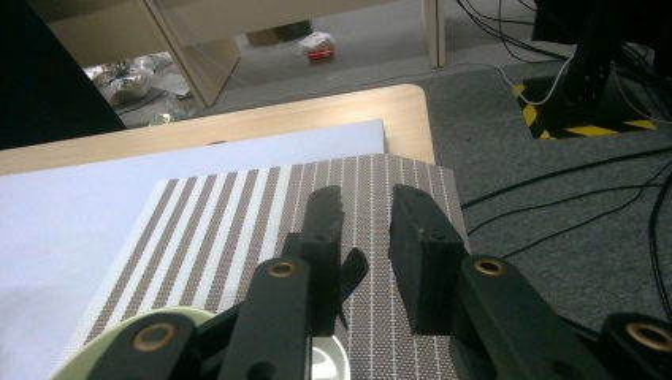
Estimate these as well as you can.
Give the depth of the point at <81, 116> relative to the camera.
It's roughly 1.462 metres from the lens.
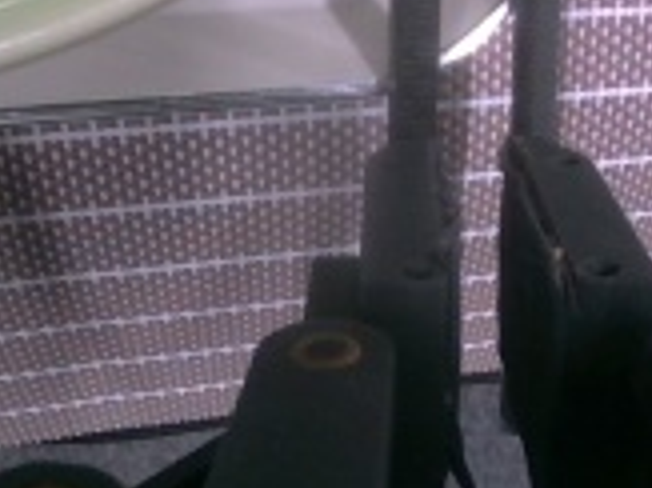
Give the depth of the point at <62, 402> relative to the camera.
It's roughly 0.163 metres from the lens.
